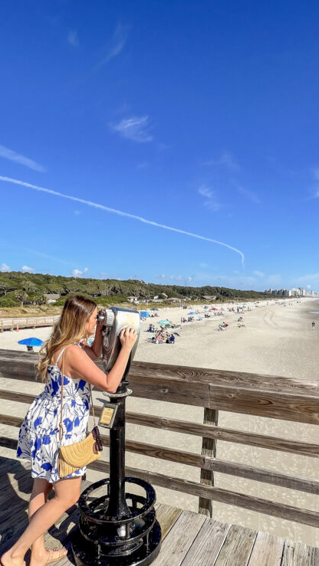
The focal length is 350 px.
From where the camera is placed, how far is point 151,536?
1.97m

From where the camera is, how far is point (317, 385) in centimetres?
207

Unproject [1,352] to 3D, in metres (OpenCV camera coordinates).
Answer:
(-1.44, 0.67, 3.21)

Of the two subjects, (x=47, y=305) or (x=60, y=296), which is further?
(x=60, y=296)

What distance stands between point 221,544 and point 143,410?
7458 millimetres

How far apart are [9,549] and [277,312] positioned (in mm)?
69256

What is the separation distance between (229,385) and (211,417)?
31 cm

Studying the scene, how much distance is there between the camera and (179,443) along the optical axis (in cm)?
749

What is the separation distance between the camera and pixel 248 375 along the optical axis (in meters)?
2.32

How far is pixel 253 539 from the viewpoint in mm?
2096

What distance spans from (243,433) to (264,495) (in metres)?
4.38

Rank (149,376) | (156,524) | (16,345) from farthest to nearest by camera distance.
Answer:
1. (16,345)
2. (149,376)
3. (156,524)

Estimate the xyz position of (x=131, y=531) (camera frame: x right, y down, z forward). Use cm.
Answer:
(-17, 149, 191)

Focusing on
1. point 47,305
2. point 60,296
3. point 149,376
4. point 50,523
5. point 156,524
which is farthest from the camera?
point 60,296

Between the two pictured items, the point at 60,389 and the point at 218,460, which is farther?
the point at 218,460

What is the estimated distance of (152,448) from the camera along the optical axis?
2.59m

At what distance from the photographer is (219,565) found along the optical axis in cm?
187

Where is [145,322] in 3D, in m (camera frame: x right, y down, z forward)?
(-1.52, 4.65, 38.30)

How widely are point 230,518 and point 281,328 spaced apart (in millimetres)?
32904

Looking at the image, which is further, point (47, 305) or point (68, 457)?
point (47, 305)

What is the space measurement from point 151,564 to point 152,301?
76.9 meters

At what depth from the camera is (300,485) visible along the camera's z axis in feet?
6.73

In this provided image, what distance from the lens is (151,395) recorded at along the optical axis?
2578mm
